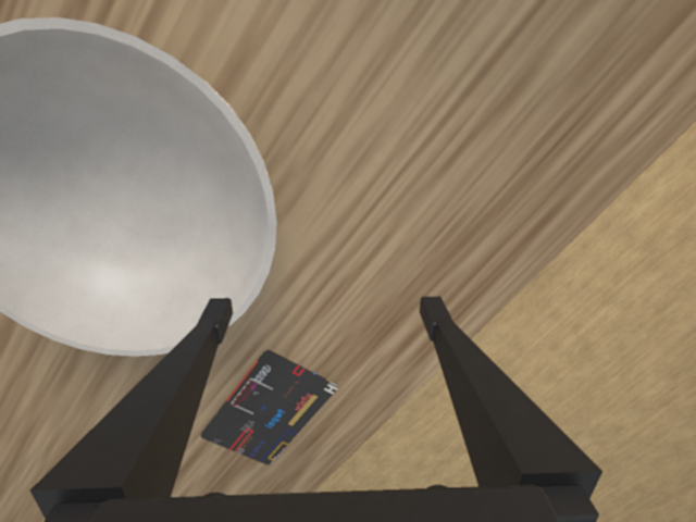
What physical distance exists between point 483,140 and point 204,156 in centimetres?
13.2

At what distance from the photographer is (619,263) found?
1.03m

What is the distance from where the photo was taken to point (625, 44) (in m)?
0.17

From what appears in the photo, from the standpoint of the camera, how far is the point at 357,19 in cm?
16.3

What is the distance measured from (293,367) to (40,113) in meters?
0.17

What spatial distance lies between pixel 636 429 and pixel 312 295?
1.58 metres

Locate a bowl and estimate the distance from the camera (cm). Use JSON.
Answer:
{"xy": [122, 190], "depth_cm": 18.3}

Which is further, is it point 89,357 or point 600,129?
point 89,357

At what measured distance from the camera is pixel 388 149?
187mm

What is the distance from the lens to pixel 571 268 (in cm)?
102.9

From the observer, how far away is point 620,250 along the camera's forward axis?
101.6cm

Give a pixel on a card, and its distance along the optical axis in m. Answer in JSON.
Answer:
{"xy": [269, 408], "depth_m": 0.250}

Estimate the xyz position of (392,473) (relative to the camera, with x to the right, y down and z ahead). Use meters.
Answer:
(0.151, 0.731, 1.329)

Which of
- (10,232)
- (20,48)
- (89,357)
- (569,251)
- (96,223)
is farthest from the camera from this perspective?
(569,251)

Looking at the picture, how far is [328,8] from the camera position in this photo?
0.528ft

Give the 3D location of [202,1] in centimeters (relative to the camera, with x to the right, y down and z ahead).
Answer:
(-5.9, -10.6, 15.7)

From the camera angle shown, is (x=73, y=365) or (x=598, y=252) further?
(x=598, y=252)

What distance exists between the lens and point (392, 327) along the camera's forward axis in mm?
230

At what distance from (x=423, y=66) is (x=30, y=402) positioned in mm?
294
